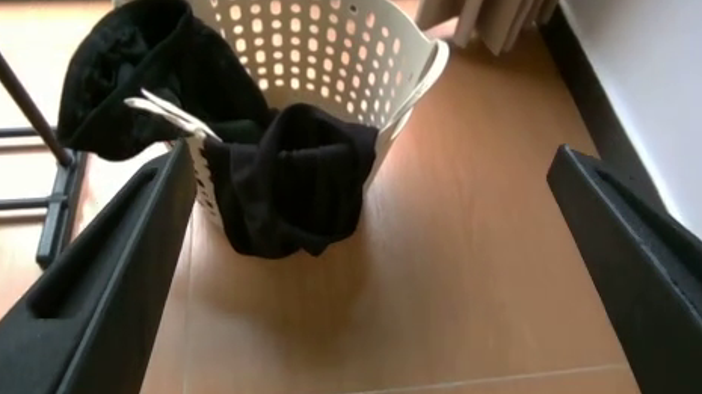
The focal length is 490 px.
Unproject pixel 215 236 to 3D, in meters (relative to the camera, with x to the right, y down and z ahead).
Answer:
(-0.209, 0.061, 0.751)

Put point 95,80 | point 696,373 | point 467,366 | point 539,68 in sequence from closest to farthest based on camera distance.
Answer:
point 696,373, point 95,80, point 467,366, point 539,68

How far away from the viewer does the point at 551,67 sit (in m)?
1.030

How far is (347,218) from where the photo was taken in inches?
20.32

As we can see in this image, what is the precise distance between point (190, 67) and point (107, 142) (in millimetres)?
134

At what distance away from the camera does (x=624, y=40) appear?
2.724 feet

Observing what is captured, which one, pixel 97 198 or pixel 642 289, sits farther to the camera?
pixel 97 198

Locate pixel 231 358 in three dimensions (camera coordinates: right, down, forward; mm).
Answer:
(-164, 222, 672)

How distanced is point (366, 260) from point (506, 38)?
50.6cm

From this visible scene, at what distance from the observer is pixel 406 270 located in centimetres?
76.7

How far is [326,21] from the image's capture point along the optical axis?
2.387ft

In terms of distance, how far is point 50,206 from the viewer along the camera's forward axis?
704 millimetres

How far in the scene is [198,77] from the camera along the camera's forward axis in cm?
57.3

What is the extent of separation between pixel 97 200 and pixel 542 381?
2.353ft

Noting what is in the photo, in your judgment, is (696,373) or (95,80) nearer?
(696,373)

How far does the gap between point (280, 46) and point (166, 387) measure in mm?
517

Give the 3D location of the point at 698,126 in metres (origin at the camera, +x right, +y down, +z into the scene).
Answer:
(0.502, -0.103, 0.713)

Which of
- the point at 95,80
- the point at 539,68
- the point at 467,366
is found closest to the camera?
the point at 95,80

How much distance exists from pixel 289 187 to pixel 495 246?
0.447 metres

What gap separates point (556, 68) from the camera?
1.027 m

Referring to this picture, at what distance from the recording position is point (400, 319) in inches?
28.85

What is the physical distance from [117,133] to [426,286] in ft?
1.629
